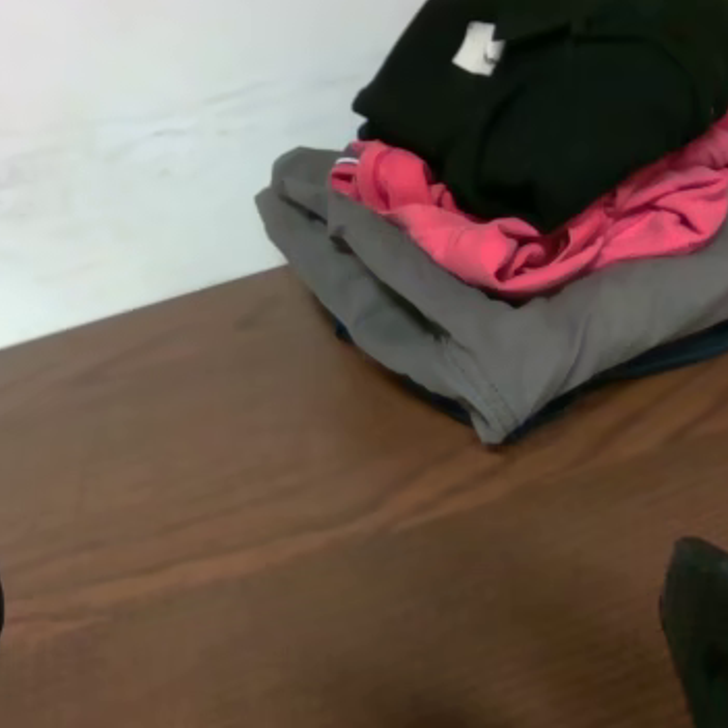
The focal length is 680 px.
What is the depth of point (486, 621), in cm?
27.3
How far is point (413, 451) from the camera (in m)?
0.371
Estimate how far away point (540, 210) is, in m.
0.325
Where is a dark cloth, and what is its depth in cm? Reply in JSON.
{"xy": [610, 86], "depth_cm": 32.3}
